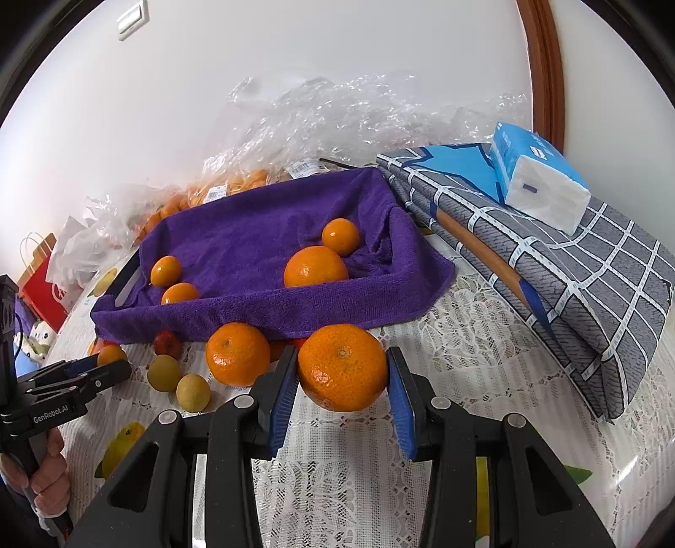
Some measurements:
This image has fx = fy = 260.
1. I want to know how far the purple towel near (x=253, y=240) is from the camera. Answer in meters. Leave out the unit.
0.270
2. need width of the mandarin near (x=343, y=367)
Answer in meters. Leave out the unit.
0.037
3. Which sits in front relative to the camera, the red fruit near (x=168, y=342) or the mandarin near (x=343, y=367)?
mandarin
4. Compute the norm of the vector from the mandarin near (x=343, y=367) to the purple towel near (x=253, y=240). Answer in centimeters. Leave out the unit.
21.3
